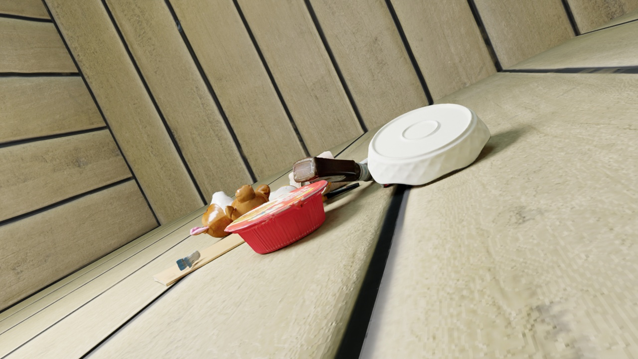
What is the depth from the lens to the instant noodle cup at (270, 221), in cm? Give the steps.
Edges: (225, 230), (327, 183)
Actual size across the view ≈ 19.3 cm
Size in the image = √((327 - 225)² + (230 - 183)²) = 112 px
Focal length ≈ 460 px
Distance from the camera = focal length · actual size / size in the image = 460 · 19.3 / 112 = 79.3 cm
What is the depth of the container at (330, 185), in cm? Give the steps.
Edges: (288, 178), (334, 156)
Actual size across the view ≈ 12.3 cm
Size in the image = √((334 - 288)² + (178 - 156)²) = 51 px
Distance from the camera = focal length · actual size / size in the image = 460 · 12.3 / 51 = 110.9 cm
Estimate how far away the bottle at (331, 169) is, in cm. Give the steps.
Edges: (292, 171), (368, 169)
Actual size across the view ≈ 14.8 cm
Size in the image = √((368 - 292)² + (171 - 169)²) = 76 px
Distance from the camera = focal length · actual size / size in the image = 460 · 14.8 / 76 = 89.6 cm
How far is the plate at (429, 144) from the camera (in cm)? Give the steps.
Edges: (368, 170), (483, 121)
Actual size across the view ≈ 20.8 cm
Size in the image = √((483 - 368)² + (170 - 121)²) = 125 px
Distance from the camera = focal length · actual size / size in the image = 460 · 20.8 / 125 = 76.5 cm
